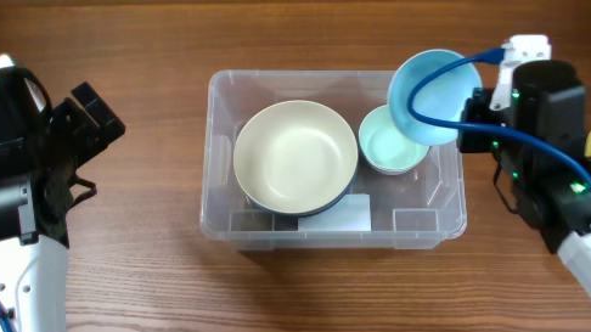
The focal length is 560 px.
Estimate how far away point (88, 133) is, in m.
0.602
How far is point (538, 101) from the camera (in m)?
0.505
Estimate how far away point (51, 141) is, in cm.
54.8
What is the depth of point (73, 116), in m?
0.591
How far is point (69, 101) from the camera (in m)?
0.584
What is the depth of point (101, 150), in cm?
61.3
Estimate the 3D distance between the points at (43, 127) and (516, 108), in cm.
44.0
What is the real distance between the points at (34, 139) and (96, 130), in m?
0.104
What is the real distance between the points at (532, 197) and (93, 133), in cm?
46.0
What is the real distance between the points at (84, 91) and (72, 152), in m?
0.080
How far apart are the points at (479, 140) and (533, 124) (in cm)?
12.6
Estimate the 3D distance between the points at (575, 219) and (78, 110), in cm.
50.6
